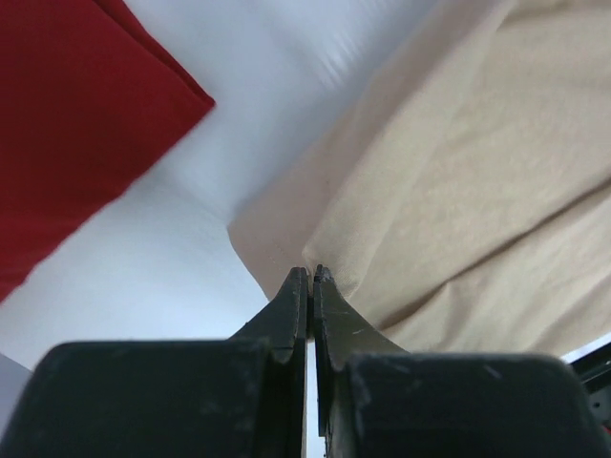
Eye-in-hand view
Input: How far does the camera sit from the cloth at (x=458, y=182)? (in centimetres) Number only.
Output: 21.4
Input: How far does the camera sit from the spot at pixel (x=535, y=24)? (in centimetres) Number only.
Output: 17.8
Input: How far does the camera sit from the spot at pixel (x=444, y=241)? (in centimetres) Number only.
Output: 23.1
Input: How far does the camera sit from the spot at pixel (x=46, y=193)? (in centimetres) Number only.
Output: 17.8
